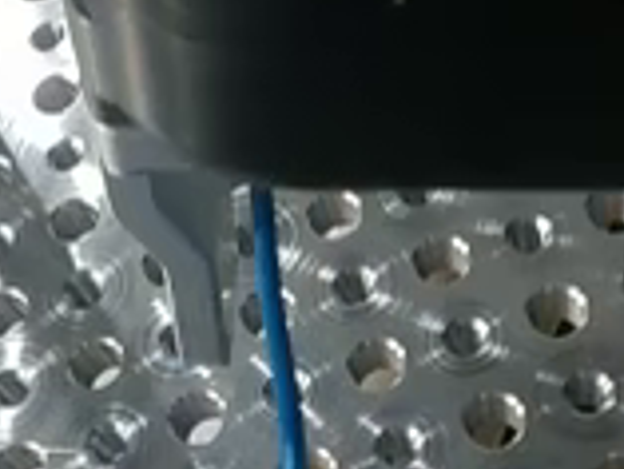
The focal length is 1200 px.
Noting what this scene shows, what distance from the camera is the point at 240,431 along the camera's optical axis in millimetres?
180

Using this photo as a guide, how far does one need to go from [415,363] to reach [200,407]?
3.4 centimetres

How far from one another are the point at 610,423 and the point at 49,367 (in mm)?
87

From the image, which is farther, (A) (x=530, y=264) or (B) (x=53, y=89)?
(B) (x=53, y=89)

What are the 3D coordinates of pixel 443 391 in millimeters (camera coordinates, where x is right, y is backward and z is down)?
(19, -177, 23)

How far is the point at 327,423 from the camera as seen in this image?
178 millimetres

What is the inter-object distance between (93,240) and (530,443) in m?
0.081

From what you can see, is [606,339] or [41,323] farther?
[41,323]

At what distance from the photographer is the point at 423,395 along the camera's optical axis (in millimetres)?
177

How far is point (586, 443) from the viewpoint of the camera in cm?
16.8

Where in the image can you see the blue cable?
[292, 439]

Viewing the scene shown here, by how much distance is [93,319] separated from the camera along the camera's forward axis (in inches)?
7.69

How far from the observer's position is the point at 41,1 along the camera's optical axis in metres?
0.236

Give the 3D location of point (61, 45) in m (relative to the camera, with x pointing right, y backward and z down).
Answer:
(-0.046, -0.228, -0.035)

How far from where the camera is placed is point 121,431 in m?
0.184

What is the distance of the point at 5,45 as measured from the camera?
0.759ft

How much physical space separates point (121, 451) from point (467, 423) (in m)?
0.052

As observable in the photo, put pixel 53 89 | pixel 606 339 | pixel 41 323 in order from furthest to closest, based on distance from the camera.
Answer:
1. pixel 53 89
2. pixel 41 323
3. pixel 606 339
